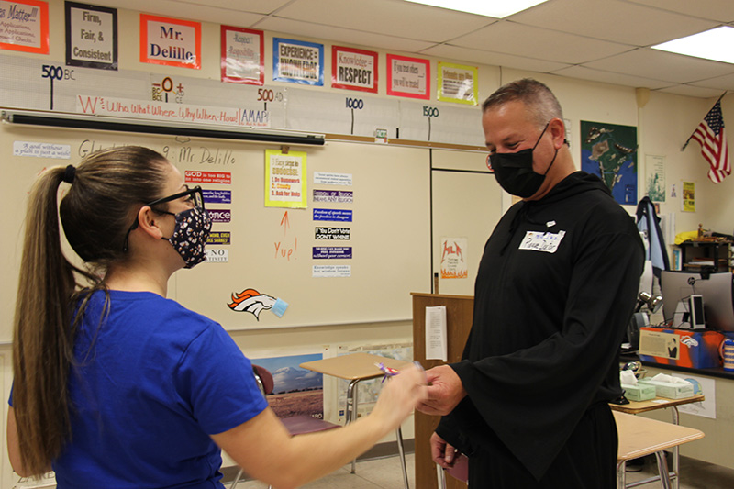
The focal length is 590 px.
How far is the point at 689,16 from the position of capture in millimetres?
4031

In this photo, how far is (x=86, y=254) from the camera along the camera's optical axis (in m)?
1.12

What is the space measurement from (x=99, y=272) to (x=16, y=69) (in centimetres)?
298

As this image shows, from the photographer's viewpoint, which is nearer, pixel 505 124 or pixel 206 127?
pixel 505 124

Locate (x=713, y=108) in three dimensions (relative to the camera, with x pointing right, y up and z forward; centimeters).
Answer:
(363, 142, 617)

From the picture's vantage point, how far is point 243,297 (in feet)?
13.2

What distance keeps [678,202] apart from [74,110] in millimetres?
5736

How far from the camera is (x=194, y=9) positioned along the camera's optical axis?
3.78 metres

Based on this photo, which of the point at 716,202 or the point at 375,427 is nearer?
the point at 375,427

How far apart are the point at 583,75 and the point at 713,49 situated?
1.06 meters

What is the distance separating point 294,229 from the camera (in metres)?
4.21

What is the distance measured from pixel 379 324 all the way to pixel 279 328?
2.63ft

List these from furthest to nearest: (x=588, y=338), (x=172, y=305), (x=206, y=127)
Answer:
(x=206, y=127) → (x=588, y=338) → (x=172, y=305)

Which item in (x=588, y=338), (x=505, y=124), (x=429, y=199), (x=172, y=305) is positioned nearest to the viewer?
(x=172, y=305)

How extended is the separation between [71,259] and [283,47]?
204cm

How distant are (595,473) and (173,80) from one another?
3444 millimetres

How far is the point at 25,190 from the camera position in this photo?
3.49 m

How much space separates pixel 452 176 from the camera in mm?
4832

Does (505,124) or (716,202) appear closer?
(505,124)

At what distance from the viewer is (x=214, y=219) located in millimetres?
3959

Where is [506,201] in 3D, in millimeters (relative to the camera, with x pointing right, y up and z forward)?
(1215, 377, 5148)

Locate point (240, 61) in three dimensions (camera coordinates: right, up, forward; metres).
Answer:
(-0.88, 1.28, 4.10)

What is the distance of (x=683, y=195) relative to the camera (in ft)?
20.6
